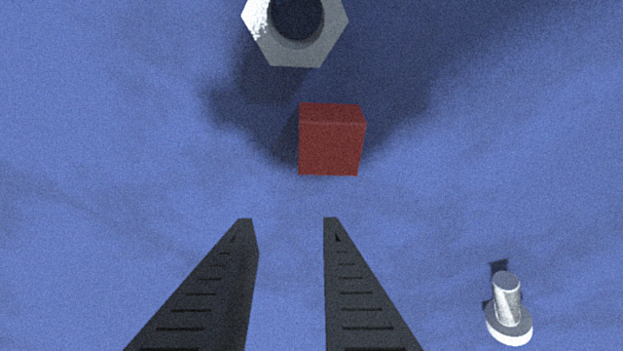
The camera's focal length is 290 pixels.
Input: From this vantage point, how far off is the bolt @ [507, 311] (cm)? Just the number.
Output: 20.6
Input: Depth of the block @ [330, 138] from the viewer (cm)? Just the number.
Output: 12.2
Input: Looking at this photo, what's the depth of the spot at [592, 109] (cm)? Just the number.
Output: 14.1
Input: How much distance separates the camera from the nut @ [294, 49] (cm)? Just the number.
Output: 10.7
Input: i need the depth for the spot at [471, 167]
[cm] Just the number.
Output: 15.9
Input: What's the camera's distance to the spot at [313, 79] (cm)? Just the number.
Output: 13.0
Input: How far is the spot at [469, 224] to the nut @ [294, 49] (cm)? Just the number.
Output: 15.4
